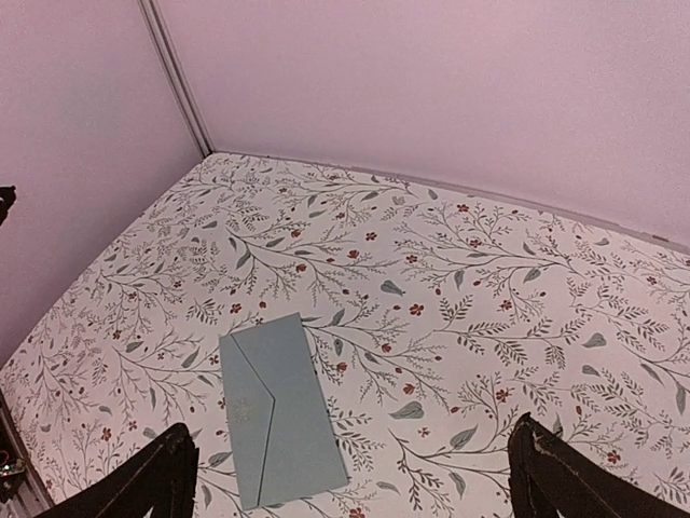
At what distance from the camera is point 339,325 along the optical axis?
16.84 inches

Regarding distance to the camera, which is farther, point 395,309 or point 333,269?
point 333,269

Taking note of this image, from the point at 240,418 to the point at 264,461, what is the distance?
5.8 cm

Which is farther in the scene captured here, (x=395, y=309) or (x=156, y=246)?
(x=156, y=246)

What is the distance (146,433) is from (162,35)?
769 mm

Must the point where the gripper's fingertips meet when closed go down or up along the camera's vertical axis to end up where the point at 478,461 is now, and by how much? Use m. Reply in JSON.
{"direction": "down", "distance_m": 0.138}

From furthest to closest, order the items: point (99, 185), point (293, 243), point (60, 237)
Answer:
point (99, 185), point (60, 237), point (293, 243)

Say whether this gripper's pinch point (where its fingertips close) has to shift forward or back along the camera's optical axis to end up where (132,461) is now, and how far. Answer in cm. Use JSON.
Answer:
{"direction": "back", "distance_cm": 2.5}

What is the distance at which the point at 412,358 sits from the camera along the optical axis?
0.381m

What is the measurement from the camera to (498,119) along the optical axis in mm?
462

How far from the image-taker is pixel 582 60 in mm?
343

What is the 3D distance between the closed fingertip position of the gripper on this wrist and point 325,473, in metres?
0.268

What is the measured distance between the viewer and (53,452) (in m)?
0.346

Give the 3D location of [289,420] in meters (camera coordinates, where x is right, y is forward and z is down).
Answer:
(-0.059, 0.355, 0.170)

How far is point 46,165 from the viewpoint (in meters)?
0.525

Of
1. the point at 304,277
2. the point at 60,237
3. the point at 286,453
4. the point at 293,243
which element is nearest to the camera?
the point at 286,453

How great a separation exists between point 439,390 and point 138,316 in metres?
0.440

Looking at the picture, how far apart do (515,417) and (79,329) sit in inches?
25.50

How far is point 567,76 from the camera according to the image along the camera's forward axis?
1.205ft

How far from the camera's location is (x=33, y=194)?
0.516 meters

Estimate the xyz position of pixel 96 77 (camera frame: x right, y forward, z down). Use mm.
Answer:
(-502, 559, -360)

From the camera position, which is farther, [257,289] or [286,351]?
[257,289]

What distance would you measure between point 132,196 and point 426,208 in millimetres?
630

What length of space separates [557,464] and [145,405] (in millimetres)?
464

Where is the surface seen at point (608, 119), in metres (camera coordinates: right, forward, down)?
(0.340, 0.370, -0.178)

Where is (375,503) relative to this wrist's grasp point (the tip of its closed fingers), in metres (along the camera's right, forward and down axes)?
(0.025, 0.189, 0.172)

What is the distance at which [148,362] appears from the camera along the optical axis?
1.430 ft
